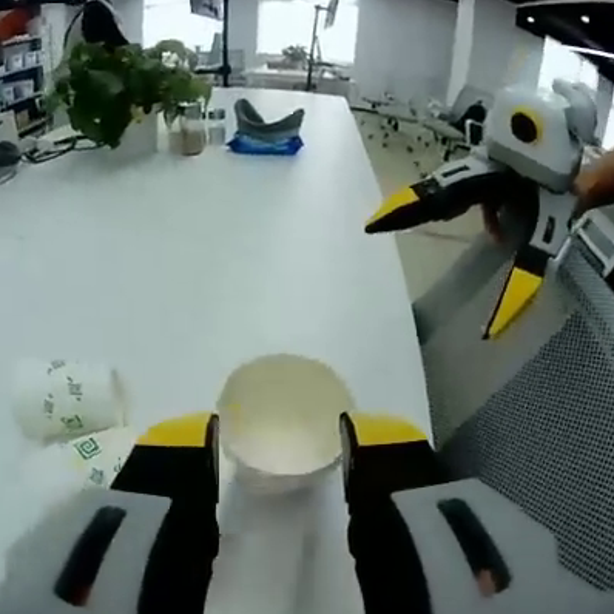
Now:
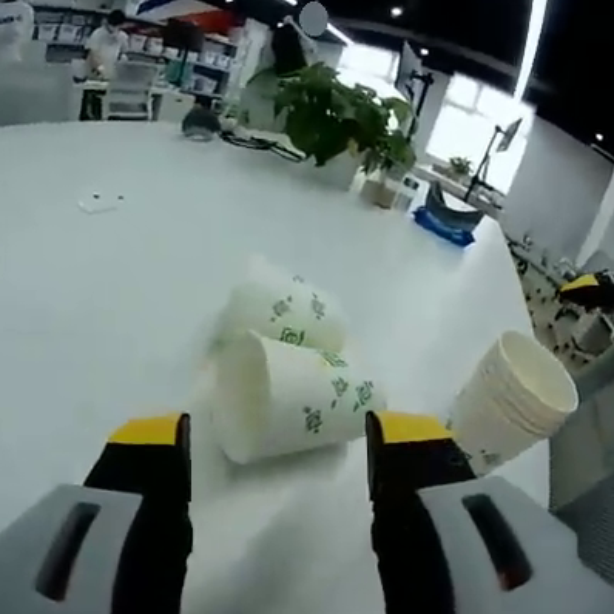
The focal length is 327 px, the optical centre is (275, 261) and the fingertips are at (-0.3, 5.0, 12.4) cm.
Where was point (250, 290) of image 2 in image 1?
[23, 398]
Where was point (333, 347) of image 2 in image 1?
[103, 423]
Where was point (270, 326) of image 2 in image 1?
[51, 422]
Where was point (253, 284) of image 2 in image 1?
[24, 392]
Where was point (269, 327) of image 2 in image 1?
[51, 424]
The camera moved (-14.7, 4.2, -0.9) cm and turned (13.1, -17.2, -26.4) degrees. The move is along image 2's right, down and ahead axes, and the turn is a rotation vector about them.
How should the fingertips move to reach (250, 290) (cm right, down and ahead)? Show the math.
Match in image 1: (23, 398)
Lens distortion: too large to triangulate
Estimated depth ≈ 20.9 cm
Right of the camera = (x − centre x) × depth / focal length = (250 − 275) × 20.9 / 327 = -1.6 cm
Down from the camera = (y − centre y) × depth / focal length = (290 − 261) × 20.9 / 327 = 1.9 cm
Offset = (right, down, depth) − fingertips = (-1.6, 1.9, 20.9) − (-0.3, 5.0, 12.4) = (-1.3, -3.1, 8.5) cm
Between the fingers? no
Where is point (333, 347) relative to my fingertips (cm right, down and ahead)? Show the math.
Match in image 1: (103, 423)
Lens distortion: too large to triangulate
Estimated depth ≈ 21.9 cm
Right of the camera ≈ 4.1 cm
Down from the camera ≈ 6.0 cm
Offset = (right, down, depth) − fingertips = (4.1, 6.0, 21.9) − (-0.3, 5.0, 12.4) = (4.4, 1.0, 9.5) cm
Between the fingers? no
